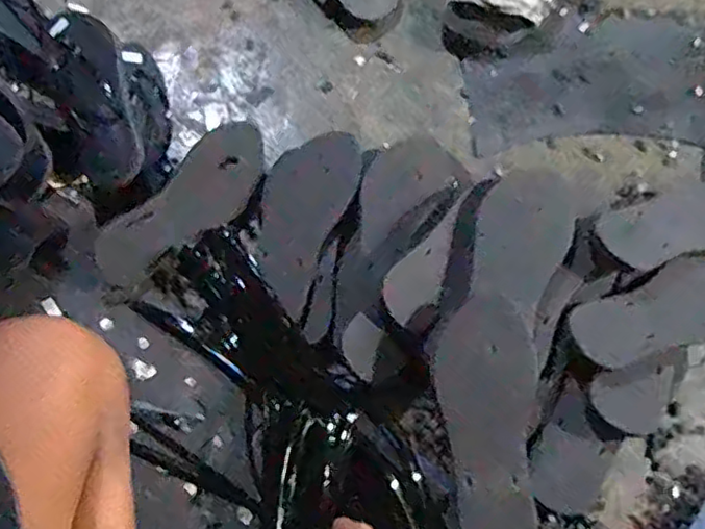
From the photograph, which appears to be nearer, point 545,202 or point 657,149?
point 545,202

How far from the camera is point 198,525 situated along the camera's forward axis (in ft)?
1.859

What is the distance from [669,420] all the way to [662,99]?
399mm

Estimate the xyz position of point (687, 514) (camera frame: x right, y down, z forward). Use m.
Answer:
(0.310, 0.236, 0.654)

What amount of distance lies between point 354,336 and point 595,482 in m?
0.263

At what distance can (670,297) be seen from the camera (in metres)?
0.716

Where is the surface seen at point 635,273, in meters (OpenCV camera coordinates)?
(0.282, 0.011, 0.711)

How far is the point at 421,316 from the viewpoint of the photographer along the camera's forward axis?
2.116 ft

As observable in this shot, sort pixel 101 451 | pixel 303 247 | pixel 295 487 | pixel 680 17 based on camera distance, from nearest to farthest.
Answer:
pixel 101 451 → pixel 295 487 → pixel 303 247 → pixel 680 17

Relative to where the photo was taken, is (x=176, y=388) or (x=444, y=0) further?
(x=444, y=0)

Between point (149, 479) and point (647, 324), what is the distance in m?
0.506

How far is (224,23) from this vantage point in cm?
84.0

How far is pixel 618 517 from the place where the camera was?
0.642 m

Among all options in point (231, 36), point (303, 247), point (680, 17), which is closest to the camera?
point (303, 247)

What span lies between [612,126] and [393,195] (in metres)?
0.310

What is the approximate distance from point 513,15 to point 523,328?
0.413 metres

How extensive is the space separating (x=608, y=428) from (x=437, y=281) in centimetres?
21.3

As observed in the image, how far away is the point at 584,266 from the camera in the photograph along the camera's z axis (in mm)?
698

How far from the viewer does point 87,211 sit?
0.693 metres

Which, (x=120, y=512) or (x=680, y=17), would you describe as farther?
(x=680, y=17)

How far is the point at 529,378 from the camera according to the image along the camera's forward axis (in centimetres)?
65.0

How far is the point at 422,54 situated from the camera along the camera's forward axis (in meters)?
0.843

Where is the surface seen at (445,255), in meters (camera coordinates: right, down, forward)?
(0.088, -0.008, 0.664)
